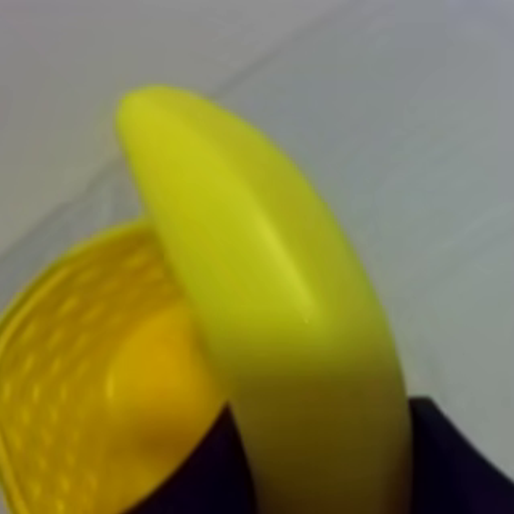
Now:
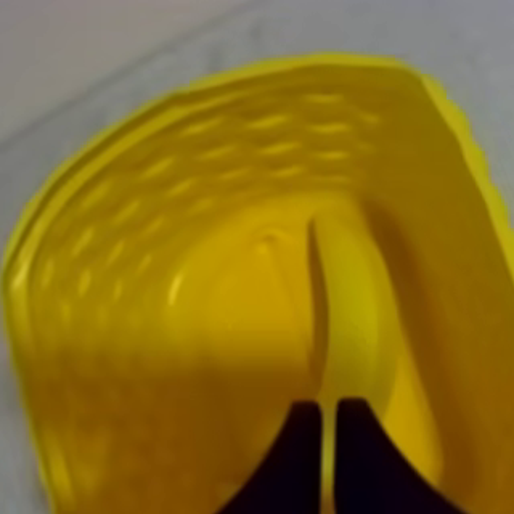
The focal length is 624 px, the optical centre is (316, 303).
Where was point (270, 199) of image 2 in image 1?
[165, 308]
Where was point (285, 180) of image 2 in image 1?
[170, 294]
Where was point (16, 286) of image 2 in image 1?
out of view
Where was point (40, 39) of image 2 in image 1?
out of view
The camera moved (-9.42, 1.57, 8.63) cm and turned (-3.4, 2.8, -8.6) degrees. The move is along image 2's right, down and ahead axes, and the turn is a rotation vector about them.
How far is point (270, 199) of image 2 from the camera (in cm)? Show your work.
Same point in image 1: (165, 308)
Lens distortion: small
With the camera's turn undone = (165, 308) rotated by (3.4, -2.8, 8.6) degrees = (136, 246)
Disparity in x = 136 − 270 = -134 px
Pixels from centre = 136 − 316 = -180 px
Depth = (focal length × move right − pixels from centre × move ahead) ÷ disparity = (624 × (-9.42) − (-180) × 8.63) ÷ (-134) = (-5878.08 − (-1553.4)) ÷ (-134) = -4324.68 ÷ (-134) = 32.3 cm
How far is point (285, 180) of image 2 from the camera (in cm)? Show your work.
Same point in image 1: (170, 294)
Lens distortion: small
With the camera's turn undone = (170, 294) rotated by (3.4, -2.8, 8.6) degrees = (143, 232)
Disparity in x = 143 − 285 = -142 px
Pixels from centre = 143 − 316 = -173 px
Depth = (focal length × move right − pixels from centre × move ahead) ÷ disparity = (624 × (-9.42) − (-173) × 8.63) ÷ (-142) = (-5878.08 − (-1492.99)) ÷ (-142) = -4385.09 ÷ (-142) = 30.9 cm
